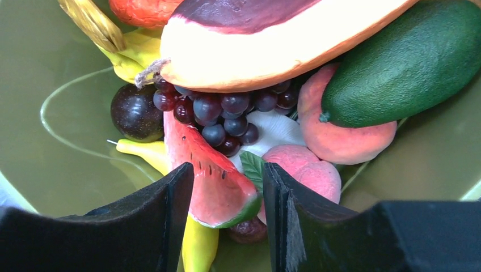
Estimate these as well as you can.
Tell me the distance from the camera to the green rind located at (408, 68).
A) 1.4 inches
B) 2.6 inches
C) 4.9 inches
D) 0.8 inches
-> C) 4.9 inches
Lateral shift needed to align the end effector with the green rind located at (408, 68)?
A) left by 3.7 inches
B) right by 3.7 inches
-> B) right by 3.7 inches
